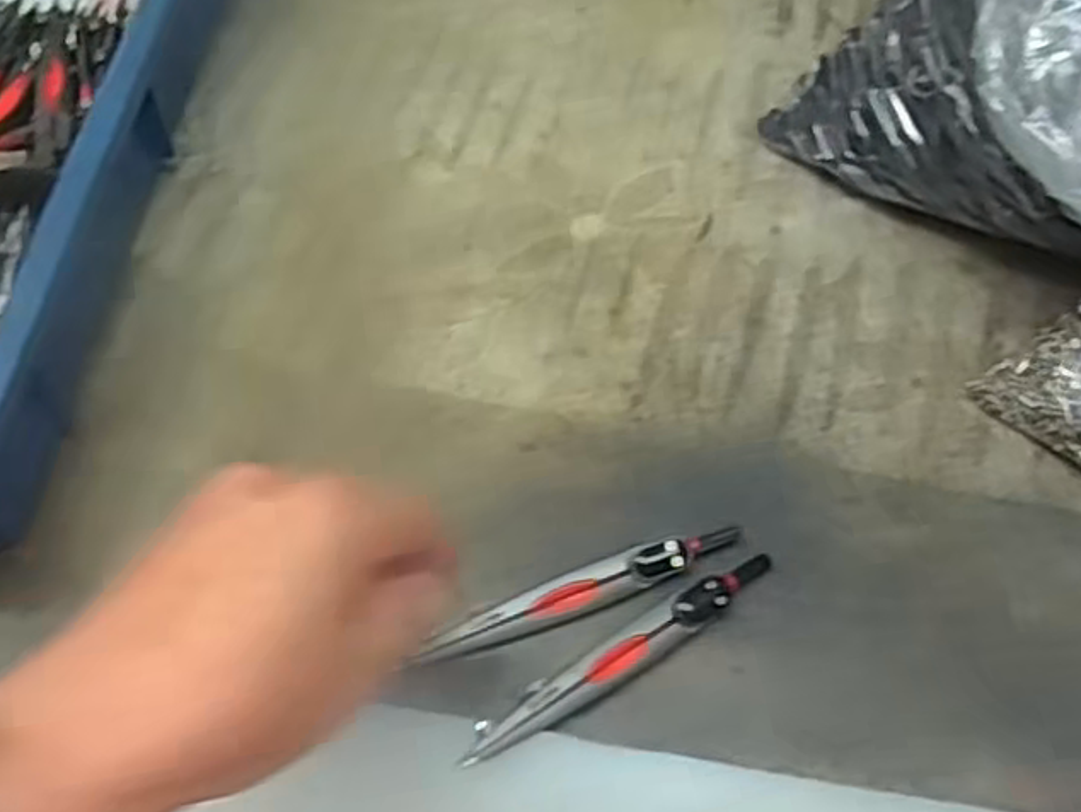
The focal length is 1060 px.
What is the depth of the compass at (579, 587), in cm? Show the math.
Opposite edges: (417, 658), (739, 530)
Real size ≈ 12.7 cm
Apparent size = √((739 − 417)² + (658 − 530)²) = 347 px
Distance = focal length × real size / apparent size = 1060 × 12.7 / 347 = 38.8 cm
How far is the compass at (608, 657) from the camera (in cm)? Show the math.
Opposite edges: (463, 765), (769, 558)
Real size ≈ 12.9 cm
Apparent size = √((769 − 463)² + (765 − 558)²) = 369 px
Distance = focal length × real size / apparent size = 1060 × 12.9 / 369 = 37.1 cm
